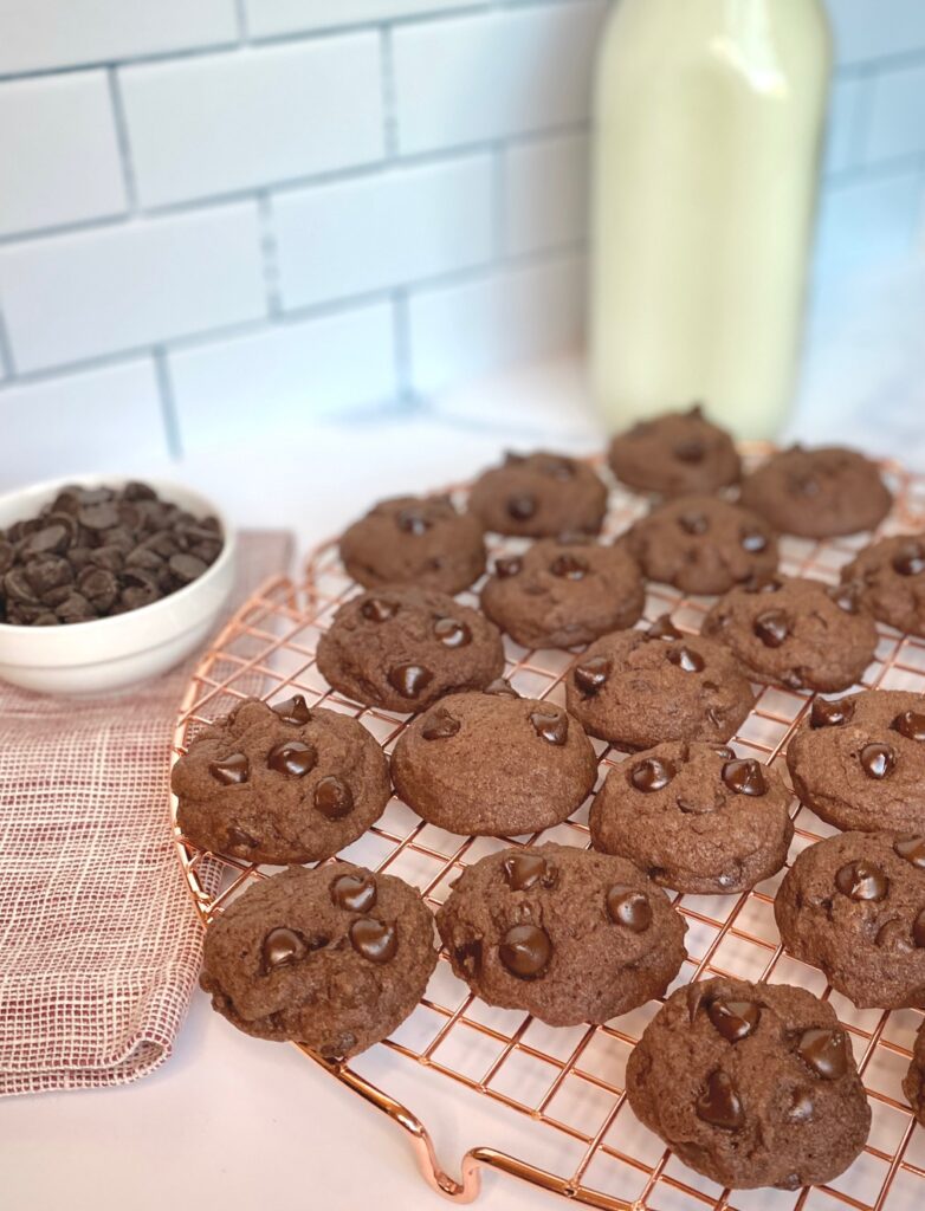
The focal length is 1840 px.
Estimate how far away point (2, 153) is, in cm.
59.9
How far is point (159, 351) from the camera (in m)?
0.67
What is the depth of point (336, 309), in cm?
70.0
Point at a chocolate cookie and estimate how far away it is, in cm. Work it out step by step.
Position in the image: (561, 934)
Edges: (438, 914), (681, 951)
Size in pixels = sqrt((681 - 438)^2 + (951 - 914)^2) = 246 px
Real size: about 6.3 cm
Depth = focal length * real size / size in pixels = 1840 * 6.3 / 246 = 47.1 cm
